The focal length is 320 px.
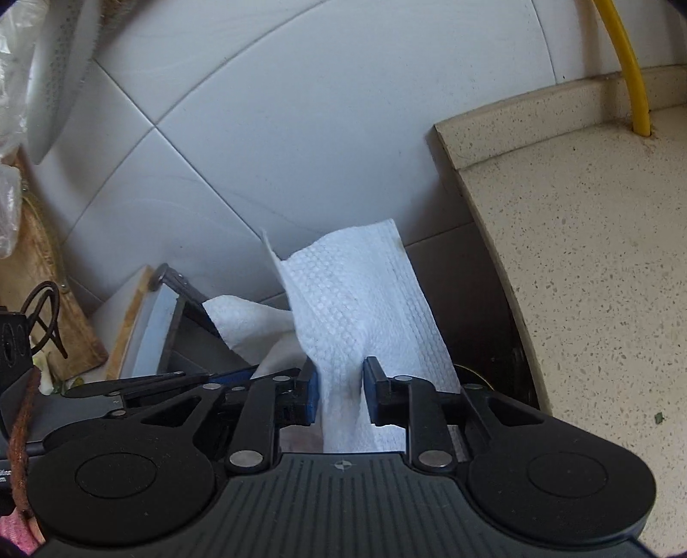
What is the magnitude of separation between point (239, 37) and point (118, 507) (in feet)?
0.869

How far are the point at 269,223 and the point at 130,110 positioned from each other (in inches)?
7.27

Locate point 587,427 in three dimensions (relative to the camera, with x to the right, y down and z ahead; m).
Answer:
(0.105, 0.060, 0.099)

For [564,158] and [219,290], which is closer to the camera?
[564,158]

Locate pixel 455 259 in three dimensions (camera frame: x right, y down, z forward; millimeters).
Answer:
(125, -34, 345)

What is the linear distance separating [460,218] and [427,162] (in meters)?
0.074

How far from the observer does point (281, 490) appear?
0.155 feet

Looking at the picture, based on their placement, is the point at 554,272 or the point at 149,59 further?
the point at 149,59

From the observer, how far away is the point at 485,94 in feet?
0.672

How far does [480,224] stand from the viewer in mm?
208

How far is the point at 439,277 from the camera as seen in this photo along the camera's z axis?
0.369 m

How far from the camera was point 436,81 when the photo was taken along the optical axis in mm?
202

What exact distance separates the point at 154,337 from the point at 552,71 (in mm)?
451

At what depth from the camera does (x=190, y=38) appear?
0.166m

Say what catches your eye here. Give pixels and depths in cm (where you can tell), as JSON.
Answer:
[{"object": "speckled beige counter", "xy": [593, 258], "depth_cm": 14.1}, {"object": "white embossed paper towel", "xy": [357, 301]}]

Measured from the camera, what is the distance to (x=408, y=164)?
10.34 inches

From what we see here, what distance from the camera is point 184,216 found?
30.1cm

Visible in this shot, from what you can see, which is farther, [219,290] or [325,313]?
[219,290]
